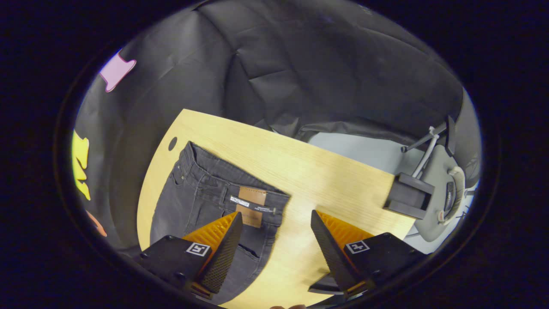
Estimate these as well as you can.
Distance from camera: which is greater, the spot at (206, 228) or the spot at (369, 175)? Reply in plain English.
Looks like the spot at (369, 175).
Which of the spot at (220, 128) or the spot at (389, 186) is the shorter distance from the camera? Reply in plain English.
It looks like the spot at (389, 186) is nearer.
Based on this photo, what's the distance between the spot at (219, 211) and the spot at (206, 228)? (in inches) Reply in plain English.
Straight line: 4.6 inches.
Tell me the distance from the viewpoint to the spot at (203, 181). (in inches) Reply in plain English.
I'd estimate 9.2 inches.
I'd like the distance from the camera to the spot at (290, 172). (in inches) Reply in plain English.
7.9 inches from the camera.
